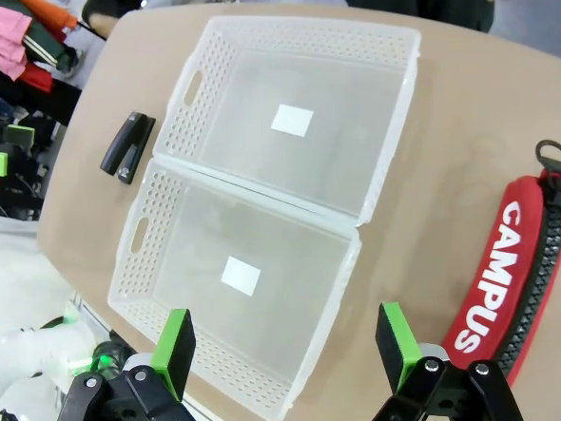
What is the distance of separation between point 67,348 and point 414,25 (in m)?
0.91

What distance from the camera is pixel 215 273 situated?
44.2cm

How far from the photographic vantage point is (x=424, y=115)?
0.36m

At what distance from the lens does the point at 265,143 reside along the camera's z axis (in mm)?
439

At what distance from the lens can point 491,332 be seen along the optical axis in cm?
24.5

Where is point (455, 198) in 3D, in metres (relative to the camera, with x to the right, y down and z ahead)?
(0.185, -0.013, 0.333)

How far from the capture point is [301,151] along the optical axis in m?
0.41

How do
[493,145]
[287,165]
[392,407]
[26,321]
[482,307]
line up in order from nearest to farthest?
[392,407]
[482,307]
[493,145]
[287,165]
[26,321]

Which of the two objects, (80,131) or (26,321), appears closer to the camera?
(80,131)

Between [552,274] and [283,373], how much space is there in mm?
308

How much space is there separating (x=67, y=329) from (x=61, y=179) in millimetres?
365

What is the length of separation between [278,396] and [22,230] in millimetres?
1964

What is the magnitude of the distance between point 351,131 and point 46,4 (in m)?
1.62

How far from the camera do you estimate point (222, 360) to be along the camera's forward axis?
0.39 metres

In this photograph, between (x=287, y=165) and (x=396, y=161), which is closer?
(x=396, y=161)

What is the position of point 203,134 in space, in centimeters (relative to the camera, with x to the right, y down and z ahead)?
(-11.0, -10.9, 48.0)

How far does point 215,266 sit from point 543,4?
60.17 inches

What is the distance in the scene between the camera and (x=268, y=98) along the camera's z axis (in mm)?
448

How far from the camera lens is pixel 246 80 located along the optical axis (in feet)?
1.54

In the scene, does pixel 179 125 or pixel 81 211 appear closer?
pixel 179 125

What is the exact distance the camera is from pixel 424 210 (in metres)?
0.34

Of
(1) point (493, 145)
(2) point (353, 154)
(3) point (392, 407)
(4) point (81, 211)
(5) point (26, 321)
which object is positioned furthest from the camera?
(5) point (26, 321)

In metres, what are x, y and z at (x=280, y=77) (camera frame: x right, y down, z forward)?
(-0.001, -0.181, 0.446)
